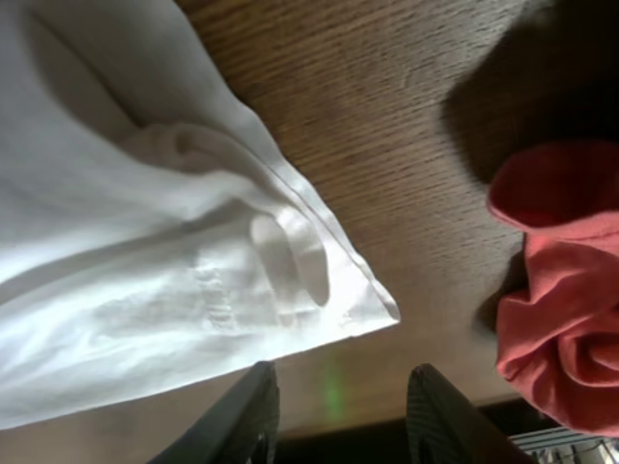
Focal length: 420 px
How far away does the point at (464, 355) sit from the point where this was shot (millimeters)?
208 millimeters
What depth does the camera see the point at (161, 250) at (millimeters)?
109 millimeters
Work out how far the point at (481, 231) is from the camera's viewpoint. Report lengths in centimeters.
13.4 centimeters
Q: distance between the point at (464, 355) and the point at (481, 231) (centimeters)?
9.9 centimeters
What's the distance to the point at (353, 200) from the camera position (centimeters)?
12.2 centimeters
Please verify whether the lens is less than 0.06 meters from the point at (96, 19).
no
